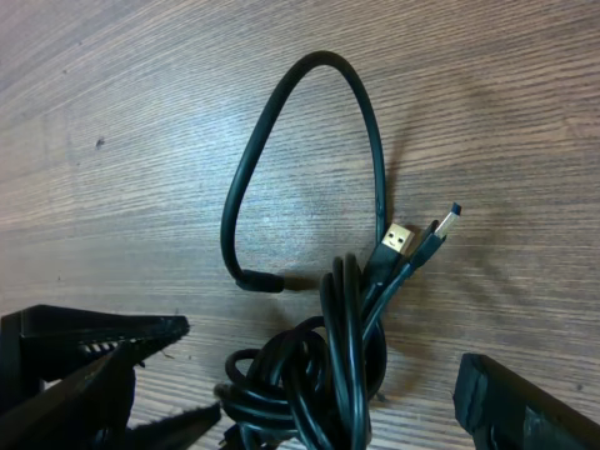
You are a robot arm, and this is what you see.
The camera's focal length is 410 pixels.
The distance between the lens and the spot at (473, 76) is nineteen centimetres.
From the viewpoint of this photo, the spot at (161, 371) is thirty-one centimetres away.
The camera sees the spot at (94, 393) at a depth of eight centimetres.
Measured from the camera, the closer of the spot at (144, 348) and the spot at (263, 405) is the spot at (263, 405).
